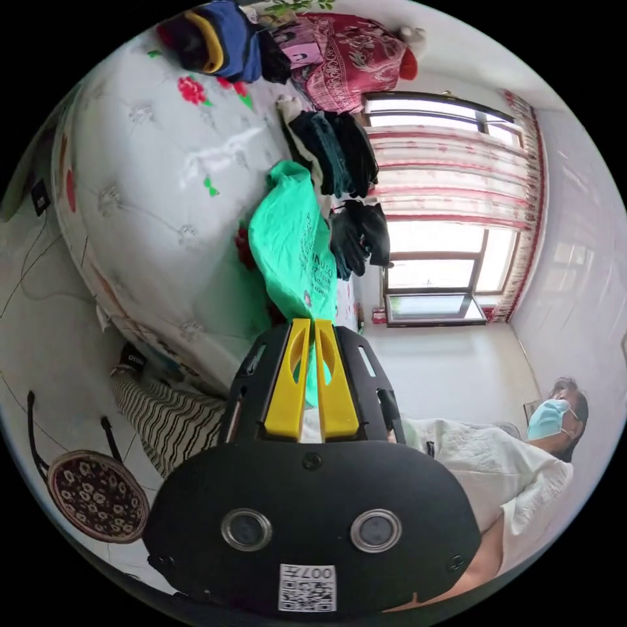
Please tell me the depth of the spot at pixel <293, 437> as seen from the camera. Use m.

It's roughly 0.060 m from the lens.

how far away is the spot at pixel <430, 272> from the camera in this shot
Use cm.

I'd estimate 241.1 cm.

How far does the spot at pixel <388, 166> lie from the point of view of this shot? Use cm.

Close to 133.5 cm.

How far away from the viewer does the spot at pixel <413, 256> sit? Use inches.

The spot at pixel <413, 256> sits about 90.2 in away.

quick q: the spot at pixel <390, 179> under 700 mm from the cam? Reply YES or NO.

NO

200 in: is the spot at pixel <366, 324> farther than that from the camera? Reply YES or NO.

NO

